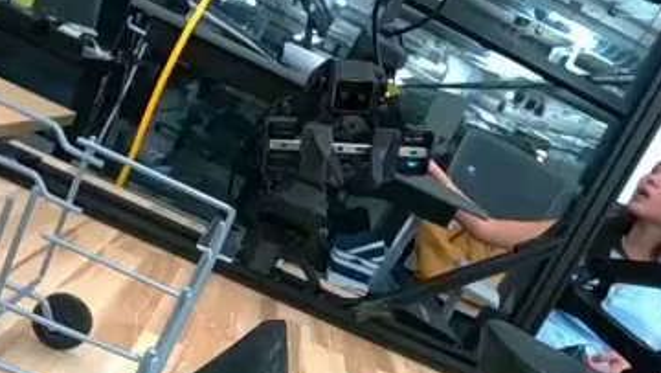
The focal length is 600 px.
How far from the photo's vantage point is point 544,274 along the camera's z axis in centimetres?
79.2

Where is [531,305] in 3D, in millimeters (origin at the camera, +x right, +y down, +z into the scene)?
(272, 163, 799)

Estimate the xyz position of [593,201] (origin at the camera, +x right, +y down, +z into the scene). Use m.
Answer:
(0.335, 0.020, 0.763)

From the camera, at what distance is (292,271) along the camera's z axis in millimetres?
781

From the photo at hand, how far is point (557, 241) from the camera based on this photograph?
780 mm

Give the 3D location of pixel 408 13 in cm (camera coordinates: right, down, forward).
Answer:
(9.2, -20.4, 72.8)

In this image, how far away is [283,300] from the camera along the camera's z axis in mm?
703

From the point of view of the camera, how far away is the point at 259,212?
2.472 ft

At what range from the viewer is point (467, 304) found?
857 millimetres

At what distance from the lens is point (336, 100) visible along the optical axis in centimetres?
62.2

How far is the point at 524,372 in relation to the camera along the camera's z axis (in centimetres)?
8.1

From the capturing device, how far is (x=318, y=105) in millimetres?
642
